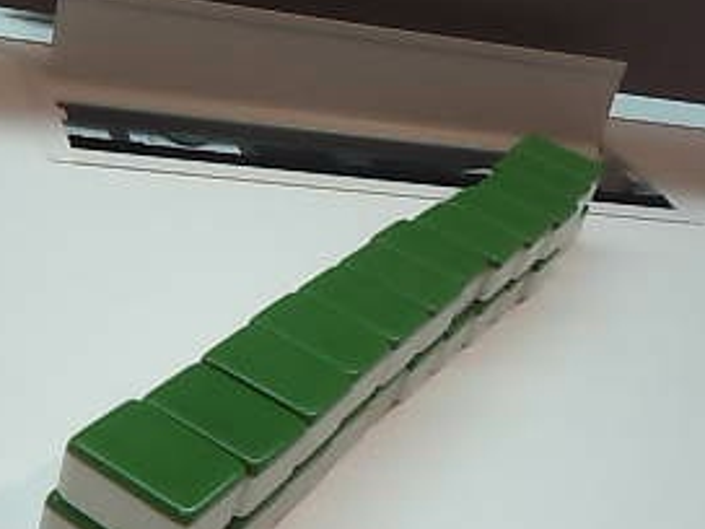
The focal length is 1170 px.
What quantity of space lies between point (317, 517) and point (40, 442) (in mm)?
97

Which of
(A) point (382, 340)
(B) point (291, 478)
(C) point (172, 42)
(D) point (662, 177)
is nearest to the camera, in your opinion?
(B) point (291, 478)

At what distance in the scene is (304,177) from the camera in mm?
638

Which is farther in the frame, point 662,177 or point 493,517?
point 662,177

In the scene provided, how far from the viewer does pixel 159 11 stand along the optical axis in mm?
658

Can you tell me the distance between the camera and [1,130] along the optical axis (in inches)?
22.77

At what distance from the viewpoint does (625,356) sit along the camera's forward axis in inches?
22.20

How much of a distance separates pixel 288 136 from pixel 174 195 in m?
0.124

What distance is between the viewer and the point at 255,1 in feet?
2.316

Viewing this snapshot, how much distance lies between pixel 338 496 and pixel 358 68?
37.2 centimetres

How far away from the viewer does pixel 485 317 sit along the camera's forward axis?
53.5 cm

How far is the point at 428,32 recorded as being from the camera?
28.93 inches

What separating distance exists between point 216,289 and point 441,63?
295mm

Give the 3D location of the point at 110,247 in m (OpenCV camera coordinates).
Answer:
(-0.106, -0.008, 0.509)

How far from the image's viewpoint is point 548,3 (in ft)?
2.545

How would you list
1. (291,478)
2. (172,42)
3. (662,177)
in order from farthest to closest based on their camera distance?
(662,177)
(172,42)
(291,478)

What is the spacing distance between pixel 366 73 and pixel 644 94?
0.731ft

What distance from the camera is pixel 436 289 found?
46.9 cm

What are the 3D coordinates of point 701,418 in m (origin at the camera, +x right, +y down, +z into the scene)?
(0.151, 0.068, 0.535)

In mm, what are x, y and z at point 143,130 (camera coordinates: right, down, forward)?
(-112, -72, 629)

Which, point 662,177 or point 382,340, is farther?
point 662,177

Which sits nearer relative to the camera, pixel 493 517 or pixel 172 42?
pixel 493 517

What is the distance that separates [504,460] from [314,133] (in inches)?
11.51
